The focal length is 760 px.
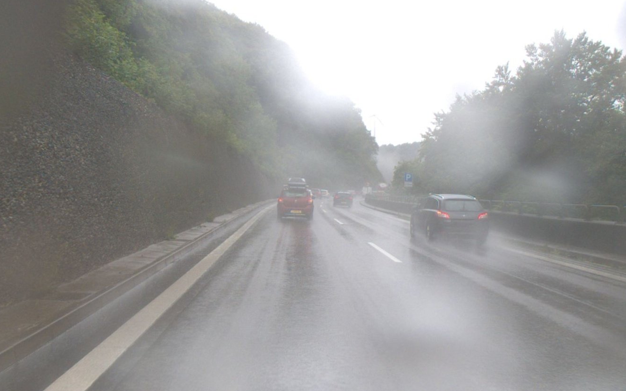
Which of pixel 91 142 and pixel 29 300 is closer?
pixel 29 300

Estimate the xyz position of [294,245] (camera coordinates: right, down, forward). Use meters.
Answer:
(-0.85, 2.19, 34.90)

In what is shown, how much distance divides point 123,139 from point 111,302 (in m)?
8.05

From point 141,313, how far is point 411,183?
46113 mm

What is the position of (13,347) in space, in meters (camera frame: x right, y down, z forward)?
(-2.59, 1.25, 6.65)

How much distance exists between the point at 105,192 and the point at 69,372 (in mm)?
8036

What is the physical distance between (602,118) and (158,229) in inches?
2054

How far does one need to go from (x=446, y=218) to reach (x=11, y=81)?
13766 mm

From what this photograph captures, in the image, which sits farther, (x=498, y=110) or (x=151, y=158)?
(x=498, y=110)

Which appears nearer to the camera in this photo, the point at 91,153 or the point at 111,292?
the point at 111,292

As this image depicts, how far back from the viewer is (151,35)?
59.5 m

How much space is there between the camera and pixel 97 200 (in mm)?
13248

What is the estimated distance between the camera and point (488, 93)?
75.5 metres

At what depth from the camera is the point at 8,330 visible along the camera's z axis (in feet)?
23.6

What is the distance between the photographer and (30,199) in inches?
392

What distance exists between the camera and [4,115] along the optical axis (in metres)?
9.86

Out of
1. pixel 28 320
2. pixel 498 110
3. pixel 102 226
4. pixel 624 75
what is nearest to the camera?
pixel 28 320

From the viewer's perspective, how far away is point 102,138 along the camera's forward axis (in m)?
15.2

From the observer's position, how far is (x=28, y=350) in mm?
6659

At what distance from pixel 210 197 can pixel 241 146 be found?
2047cm

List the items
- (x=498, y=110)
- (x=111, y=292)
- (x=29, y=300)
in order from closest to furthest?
1. (x=29, y=300)
2. (x=111, y=292)
3. (x=498, y=110)

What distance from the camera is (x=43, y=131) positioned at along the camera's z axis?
1124cm

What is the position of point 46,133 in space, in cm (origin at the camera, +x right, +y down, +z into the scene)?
(-402, -89, 1151)
